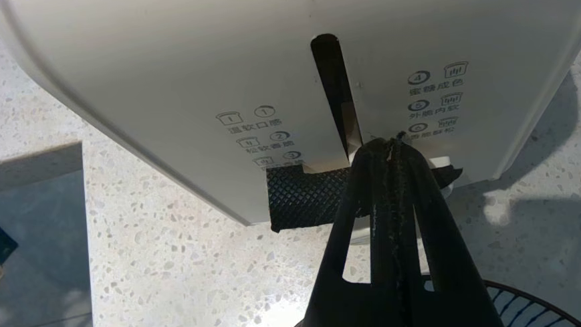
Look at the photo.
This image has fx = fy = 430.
How far does the camera sit from the point at (93,164) in mm? 255
how far away is the point at (218,97) from the camera in this shot
I need it in mm. 102
What depth does the camera see the point at (89,73) at in mm? 92
camera to the point at (145,85) distance pls
I need it in mm. 97
